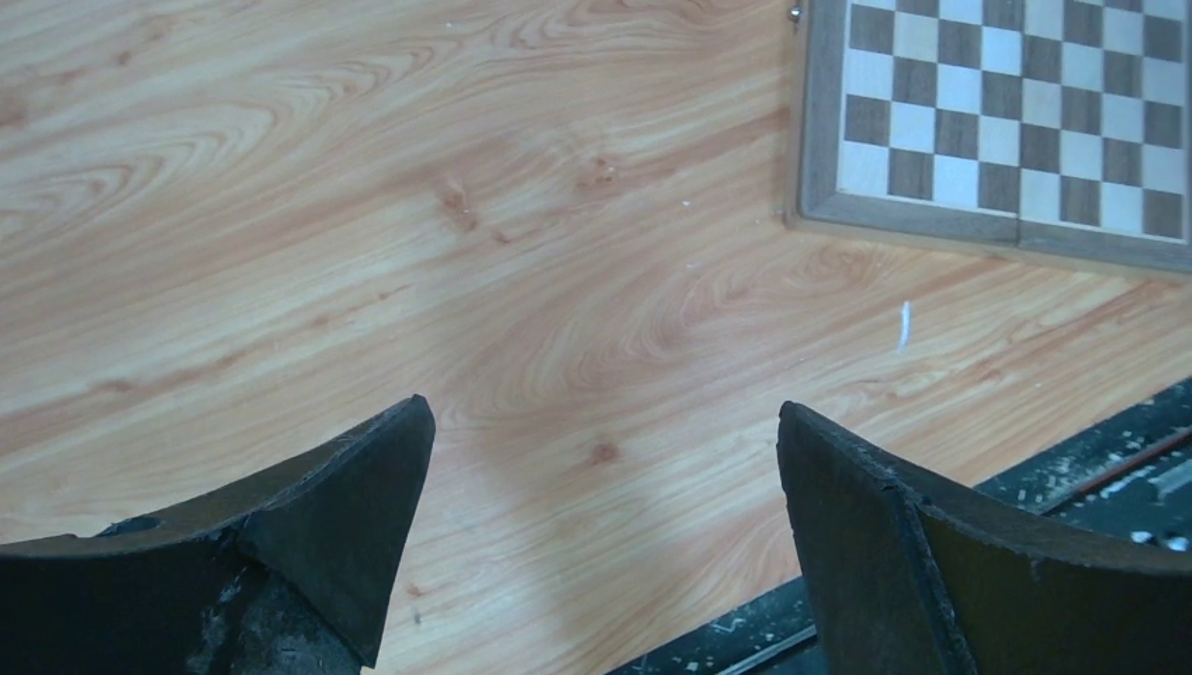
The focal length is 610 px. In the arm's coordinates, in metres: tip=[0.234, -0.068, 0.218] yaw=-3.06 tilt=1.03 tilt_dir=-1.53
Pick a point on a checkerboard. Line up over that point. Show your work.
Checkerboard: at (1015, 97)
Going straight down, the gripper lands at: (572, 422)
Error right in the picture ~ 0.279 m
Error up in the picture ~ 0.210 m
Picture right, in the arm's axes = (cos(yaw), sin(yaw)) = (cos(-3.06), sin(-3.06)) = (-0.997, -0.082)
Picture up, in the arm's axes = (-sin(yaw), cos(yaw)) = (0.082, -0.997)
Move = error right * picture right + error up * picture up = 0.279 * (-0.997, -0.082) + 0.210 * (0.082, -0.997) = (-0.261, -0.232) m
Target = tip + move = (0.234, -0.068) + (-0.261, -0.232) = (-0.027, -0.300) m
Distance to move = sqrt((-0.261)**2 + (-0.232)**2) = 0.349 m
Lined up before the move (within 0.02 m)? 0.349 >= 0.02, so no
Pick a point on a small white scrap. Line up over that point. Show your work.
Small white scrap: at (904, 338)
Going straight down, the gripper lands at: (572, 422)
Error right in the picture ~ 0.211 m
Error up in the picture ~ 0.056 m
Picture right, in the arm's axes = (cos(yaw), sin(yaw)) = (cos(-3.06), sin(-3.06)) = (-0.997, -0.082)
Picture up, in the arm's axes = (-sin(yaw), cos(yaw)) = (0.082, -0.997)
Move = error right * picture right + error up * picture up = 0.211 * (-0.997, -0.082) + 0.056 * (0.082, -0.997) = (-0.206, -0.073) m
Target = tip + move = (0.234, -0.068) + (-0.206, -0.073) = (0.028, -0.141) m
Distance to move = sqrt((-0.206)**2 + (-0.073)**2) = 0.219 m
Lined up before the move (within 0.02 m)? 0.219 >= 0.02, so no
